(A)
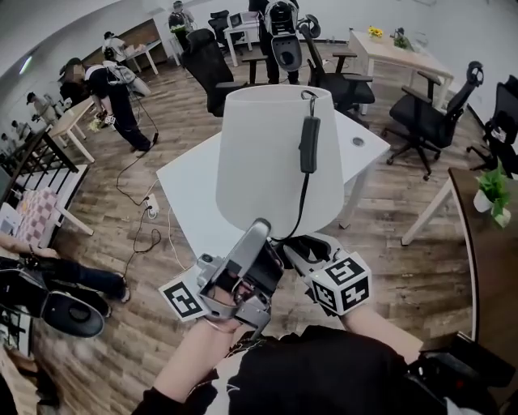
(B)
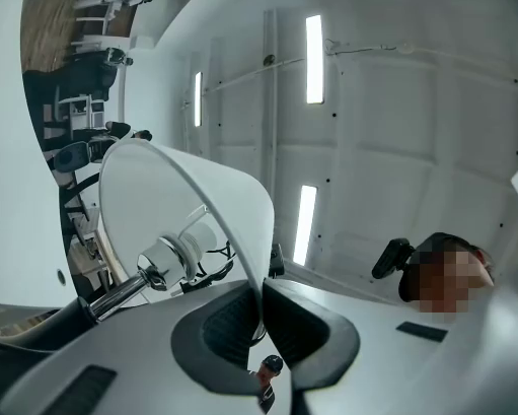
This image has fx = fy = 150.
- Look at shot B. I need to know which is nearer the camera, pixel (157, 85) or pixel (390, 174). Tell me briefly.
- I'd say pixel (390, 174).
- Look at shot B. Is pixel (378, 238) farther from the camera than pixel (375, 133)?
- Yep
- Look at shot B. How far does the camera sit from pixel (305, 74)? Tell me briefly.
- It's roughly 2.02 m from the lens.
